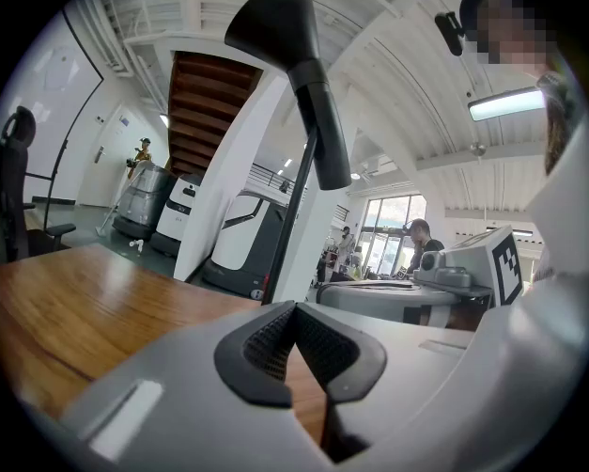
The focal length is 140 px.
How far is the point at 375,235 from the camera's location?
717.5 centimetres

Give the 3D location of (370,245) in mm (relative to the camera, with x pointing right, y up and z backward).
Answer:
(4166, -547, -7233)

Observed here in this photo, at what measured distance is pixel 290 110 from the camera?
16.882ft

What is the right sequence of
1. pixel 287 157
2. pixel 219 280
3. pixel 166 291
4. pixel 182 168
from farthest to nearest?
pixel 287 157 → pixel 182 168 → pixel 219 280 → pixel 166 291

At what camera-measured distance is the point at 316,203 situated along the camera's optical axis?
1076 millimetres

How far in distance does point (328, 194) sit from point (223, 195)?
117.8 cm

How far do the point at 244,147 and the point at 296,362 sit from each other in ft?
6.63

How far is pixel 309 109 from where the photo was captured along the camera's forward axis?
0.426ft

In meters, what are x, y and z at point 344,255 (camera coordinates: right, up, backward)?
(1.355, -0.527, -3.728)

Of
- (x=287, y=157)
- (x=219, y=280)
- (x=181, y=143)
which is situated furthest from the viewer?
(x=287, y=157)

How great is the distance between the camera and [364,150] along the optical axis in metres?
5.30

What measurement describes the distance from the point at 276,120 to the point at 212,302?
7471 millimetres

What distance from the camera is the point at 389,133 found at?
58.27 inches

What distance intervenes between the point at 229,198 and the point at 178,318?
82.51 inches

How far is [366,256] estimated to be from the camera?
728.4cm

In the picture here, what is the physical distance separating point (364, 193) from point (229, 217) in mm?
8449

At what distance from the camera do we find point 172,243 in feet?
4.62

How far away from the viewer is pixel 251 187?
644.0cm

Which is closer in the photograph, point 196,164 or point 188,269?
point 188,269

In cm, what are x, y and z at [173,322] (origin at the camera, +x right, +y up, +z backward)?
(-30.4, -22.1, -25.8)

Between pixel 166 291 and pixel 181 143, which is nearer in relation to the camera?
pixel 166 291

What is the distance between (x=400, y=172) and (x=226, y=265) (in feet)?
25.14
